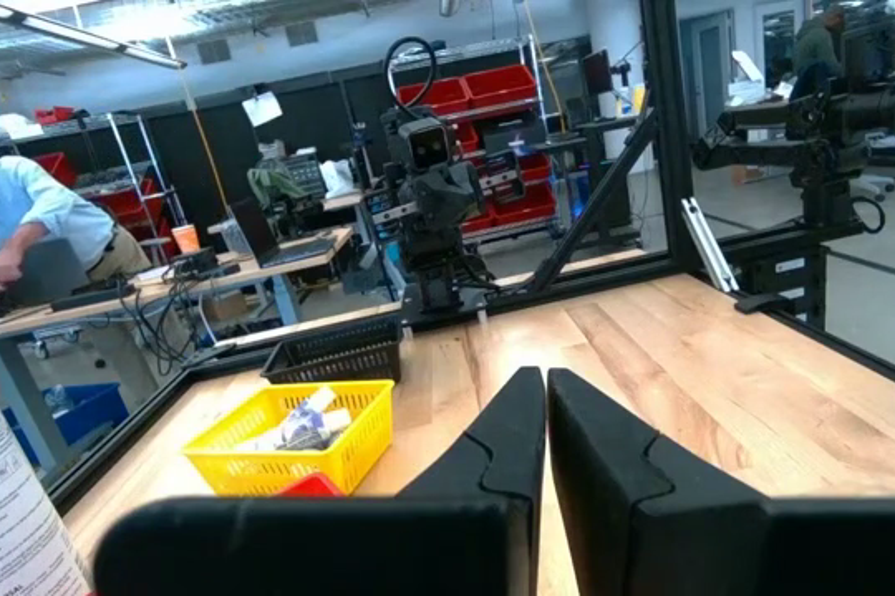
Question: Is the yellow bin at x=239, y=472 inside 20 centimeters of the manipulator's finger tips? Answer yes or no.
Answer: No

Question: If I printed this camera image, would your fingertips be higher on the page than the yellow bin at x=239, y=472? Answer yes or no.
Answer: Yes

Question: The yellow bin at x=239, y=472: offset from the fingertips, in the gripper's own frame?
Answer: Left by 21.6 centimeters, down by 21.6 centimeters, forward by 25.5 centimeters

